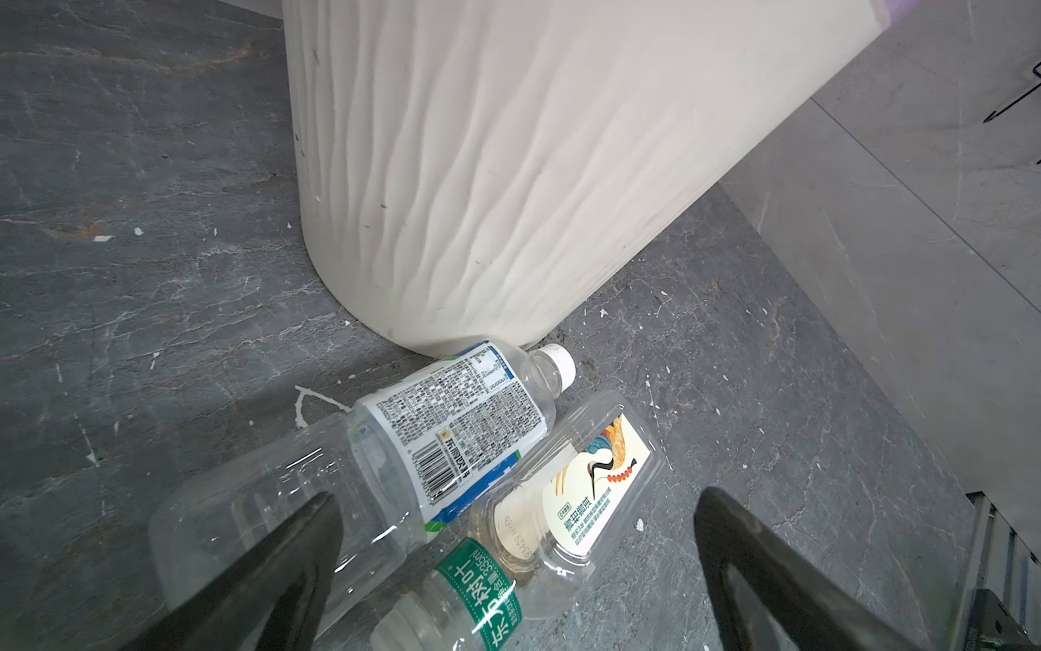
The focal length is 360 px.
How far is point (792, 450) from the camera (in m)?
0.373
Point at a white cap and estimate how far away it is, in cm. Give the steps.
Pixel: (554, 351)
Edges: (550, 344), (571, 383)
Size in pixels = √((571 − 550)² + (383 − 344)²) = 44 px
True size ≈ 2.7 cm
Distance = focal length × true size ÷ size in pixels = 360 × 2.7 ÷ 44 = 22.1 cm
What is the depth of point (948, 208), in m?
0.528
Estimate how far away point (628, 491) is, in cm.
18.8
